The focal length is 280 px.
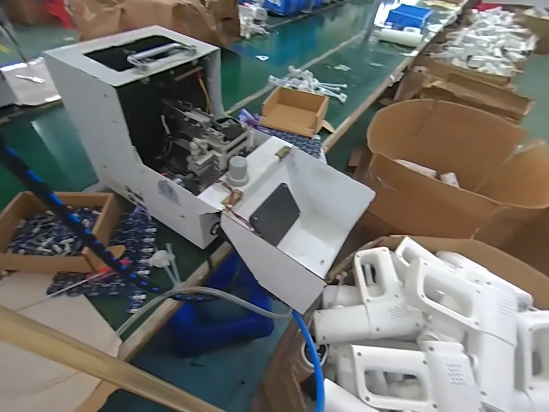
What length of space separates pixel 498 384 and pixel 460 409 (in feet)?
0.284

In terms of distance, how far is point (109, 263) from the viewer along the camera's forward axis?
33.5cm

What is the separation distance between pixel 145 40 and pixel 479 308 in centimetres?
76.7

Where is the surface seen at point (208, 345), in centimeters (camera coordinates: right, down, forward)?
(-24.9, 52.6, 103.2)

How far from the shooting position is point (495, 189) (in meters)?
1.258

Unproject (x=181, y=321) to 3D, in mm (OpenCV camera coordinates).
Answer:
(-332, 413, 977)

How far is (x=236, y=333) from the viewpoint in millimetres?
1077

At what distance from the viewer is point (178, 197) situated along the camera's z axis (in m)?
0.444

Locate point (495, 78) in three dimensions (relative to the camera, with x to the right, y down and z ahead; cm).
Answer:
(160.1, -92.1, 207.8)

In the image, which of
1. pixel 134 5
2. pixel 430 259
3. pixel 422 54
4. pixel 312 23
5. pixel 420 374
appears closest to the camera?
pixel 420 374

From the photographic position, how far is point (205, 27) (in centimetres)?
109.3

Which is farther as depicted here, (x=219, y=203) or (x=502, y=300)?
(x=502, y=300)

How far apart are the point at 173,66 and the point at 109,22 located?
40.36 inches

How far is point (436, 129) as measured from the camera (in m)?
1.330

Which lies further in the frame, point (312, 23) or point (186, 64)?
point (312, 23)

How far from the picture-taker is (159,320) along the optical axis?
0.435 metres

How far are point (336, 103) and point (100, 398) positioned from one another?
1.015 meters

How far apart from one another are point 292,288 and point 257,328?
729 millimetres

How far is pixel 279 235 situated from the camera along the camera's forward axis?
1.688 ft

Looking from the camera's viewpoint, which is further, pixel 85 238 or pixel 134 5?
pixel 134 5

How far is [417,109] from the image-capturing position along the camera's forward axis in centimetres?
131.0

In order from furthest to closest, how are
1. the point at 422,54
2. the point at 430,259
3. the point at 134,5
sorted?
the point at 422,54
the point at 134,5
the point at 430,259

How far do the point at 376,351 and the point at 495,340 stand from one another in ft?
0.643
